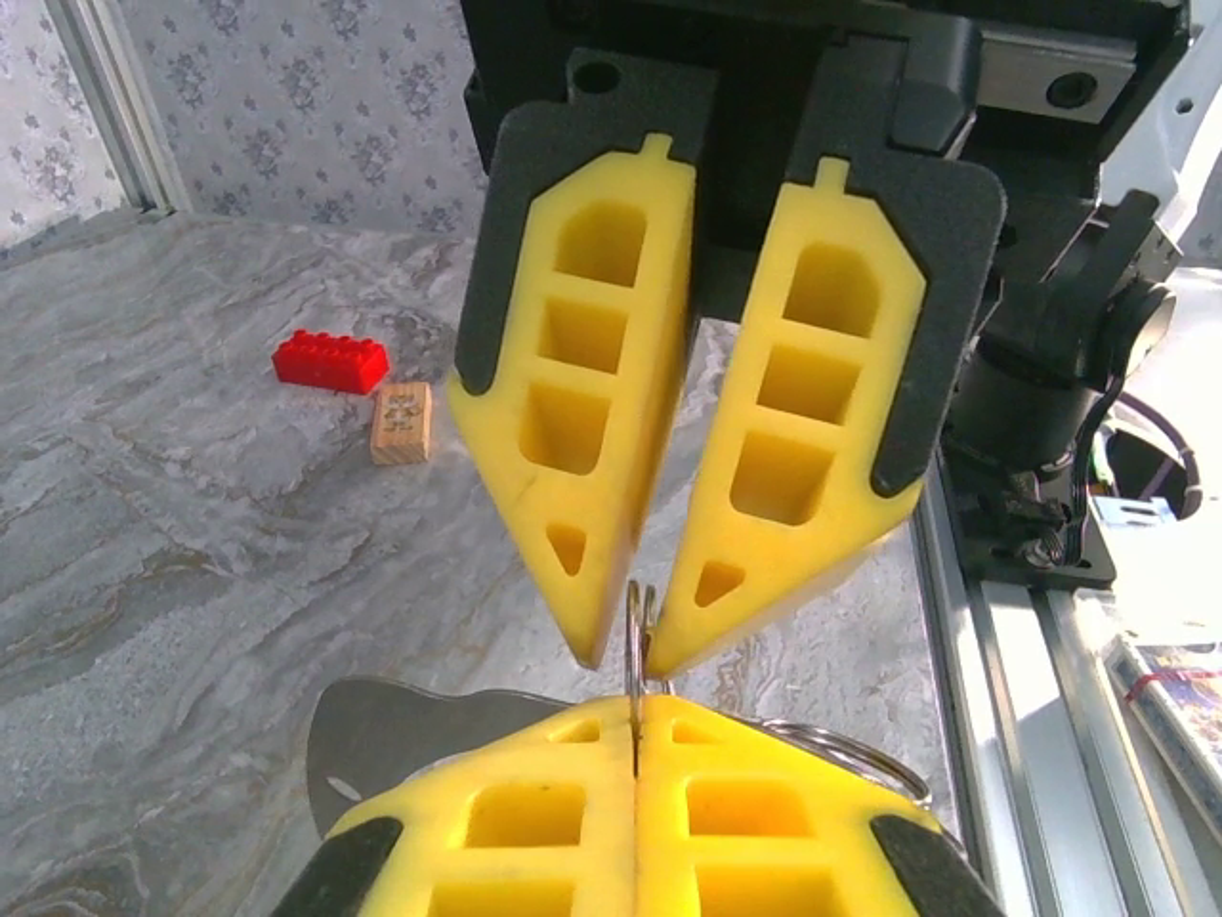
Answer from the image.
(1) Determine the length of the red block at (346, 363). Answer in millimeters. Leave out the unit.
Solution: 70
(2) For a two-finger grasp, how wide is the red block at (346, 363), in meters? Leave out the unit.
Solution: 0.034
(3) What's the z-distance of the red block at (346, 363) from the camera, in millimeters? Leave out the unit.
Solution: 462
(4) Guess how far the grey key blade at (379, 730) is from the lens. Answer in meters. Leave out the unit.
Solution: 0.292
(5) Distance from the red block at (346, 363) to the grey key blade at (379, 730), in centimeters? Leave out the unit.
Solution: 24.9
